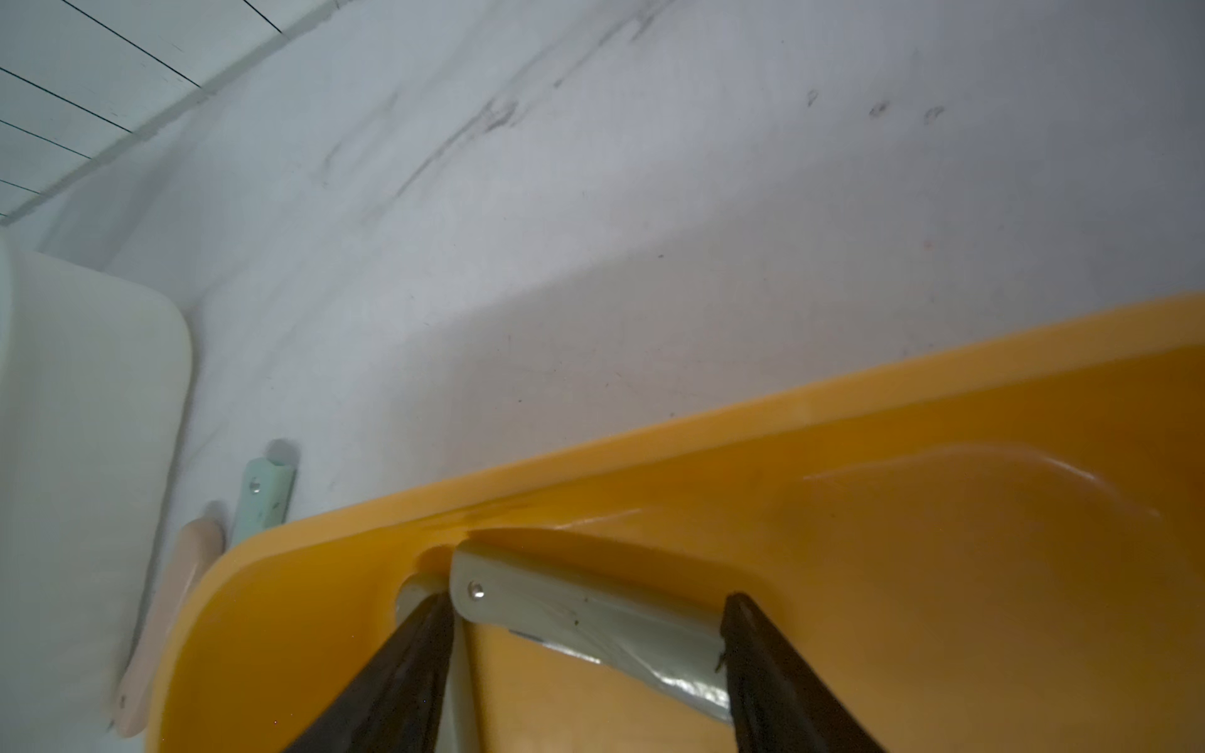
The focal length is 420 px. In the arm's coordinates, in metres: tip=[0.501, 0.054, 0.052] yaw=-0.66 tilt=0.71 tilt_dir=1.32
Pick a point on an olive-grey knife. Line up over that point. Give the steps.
Olive-grey knife: at (574, 618)
Spot straight below the gripper: (602, 603)
Offset right in the image ≈ -0.007 m
Offset up in the image ≈ -0.004 m
Image right, in the arm's axes = (cos(yaw), sin(yaw)) = (cos(-0.66), sin(-0.66)) = (0.790, -0.613)
Image up, in the arm's axes = (-sin(yaw), cos(yaw)) = (0.613, 0.790)
Move = offset right · image right + offset up · image up = -0.007 · (0.790, -0.613) + (-0.004) · (0.613, 0.790) = (-0.008, 0.001) m
Target = tip + move = (0.501, 0.054) + (-0.008, 0.001) = (0.493, 0.055) m
Length of the move = √((-0.008)² + 0.001²) = 0.008 m
Lined up already (within 0.02 m)? 0.008 < 0.02, so yes
